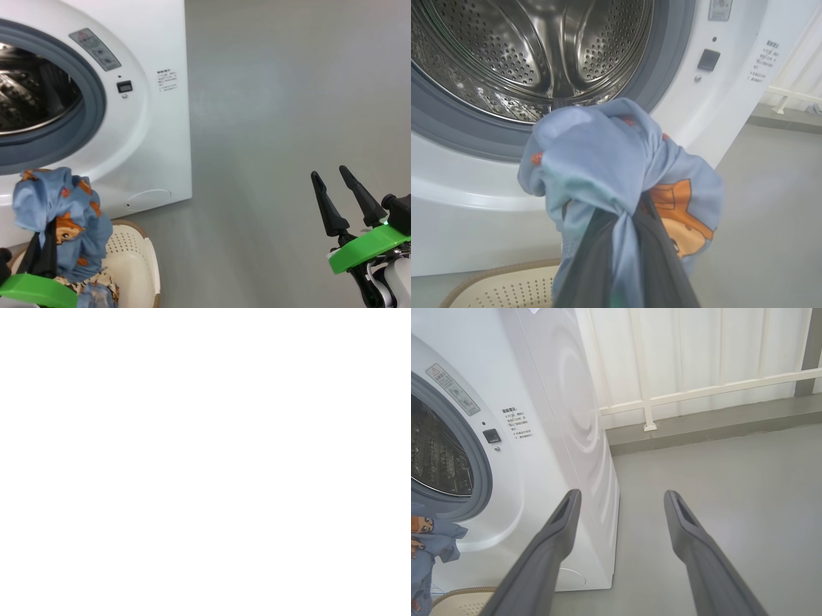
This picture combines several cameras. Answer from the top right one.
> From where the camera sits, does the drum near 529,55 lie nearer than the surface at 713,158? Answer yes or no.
no
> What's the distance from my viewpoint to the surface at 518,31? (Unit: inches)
18.9 in, roughly.
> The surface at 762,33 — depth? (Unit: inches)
The depth is 8.3 in.
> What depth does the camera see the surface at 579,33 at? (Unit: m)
That's 0.498 m.
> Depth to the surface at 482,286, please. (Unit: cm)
The camera is 31.1 cm from the surface at 482,286.
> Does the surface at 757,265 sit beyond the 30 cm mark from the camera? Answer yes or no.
yes
